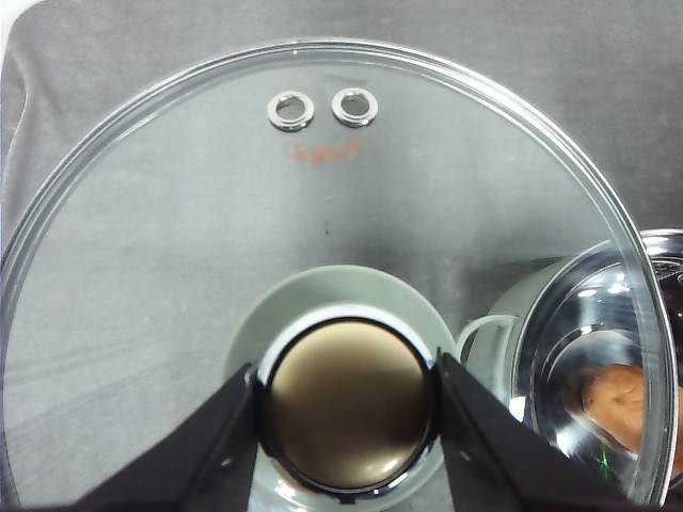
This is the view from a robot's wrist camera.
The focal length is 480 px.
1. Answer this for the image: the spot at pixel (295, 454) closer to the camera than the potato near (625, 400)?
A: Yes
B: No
A
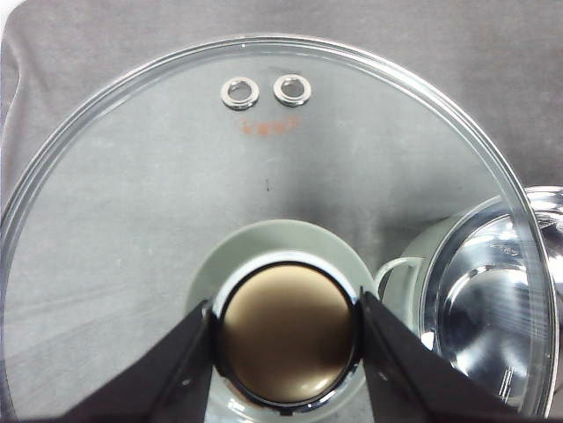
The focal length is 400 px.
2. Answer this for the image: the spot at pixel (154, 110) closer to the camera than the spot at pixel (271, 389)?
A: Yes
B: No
B
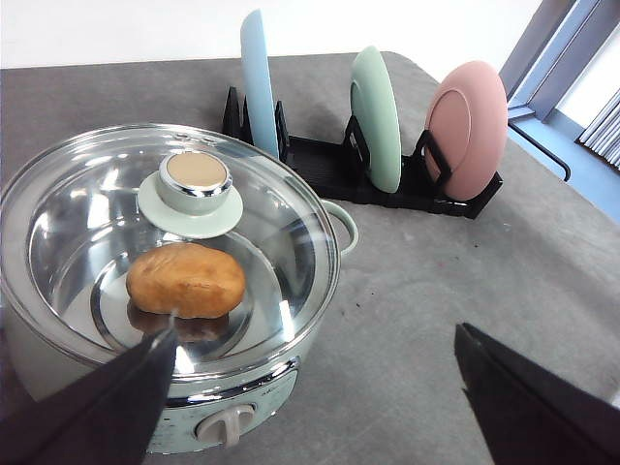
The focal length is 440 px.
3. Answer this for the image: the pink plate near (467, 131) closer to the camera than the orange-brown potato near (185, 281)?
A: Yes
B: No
B
